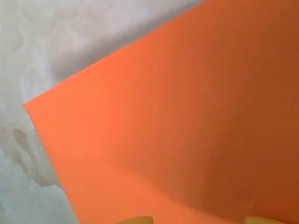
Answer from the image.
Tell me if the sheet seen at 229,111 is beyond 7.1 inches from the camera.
Nope
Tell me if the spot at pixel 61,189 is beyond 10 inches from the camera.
Nope
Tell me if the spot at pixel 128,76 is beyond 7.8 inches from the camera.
Nope
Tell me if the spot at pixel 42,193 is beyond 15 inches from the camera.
Nope
